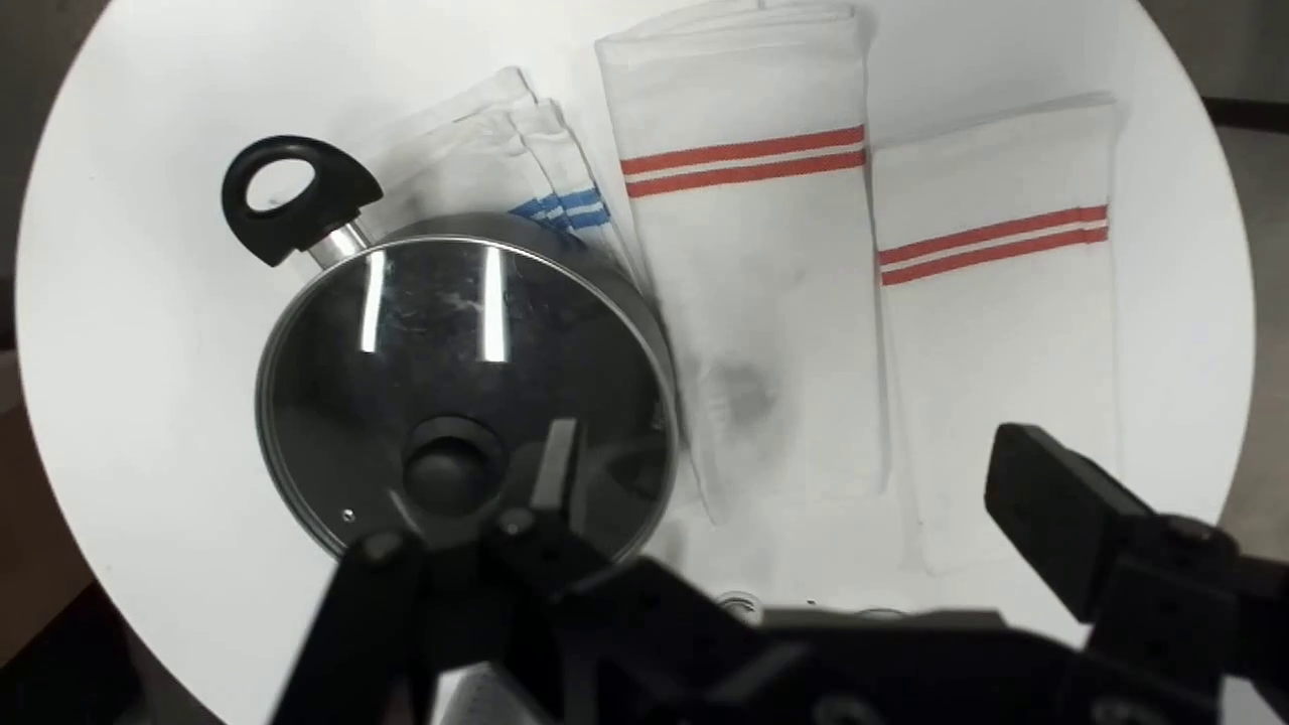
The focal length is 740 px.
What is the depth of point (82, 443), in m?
0.572
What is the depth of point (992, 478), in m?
0.161
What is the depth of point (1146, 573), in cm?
9.9
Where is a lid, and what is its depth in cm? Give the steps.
Location: (449, 345)
Opposite edges: (259, 394), (661, 397)
Apparent size = sqrt((661 - 259)**2 + (397 - 394)**2) = 402 px
Actual size ~ 23.6 cm
Distance from the camera = focal length * actual size / apparent size = 740 * 23.6 / 402 = 43.4 cm
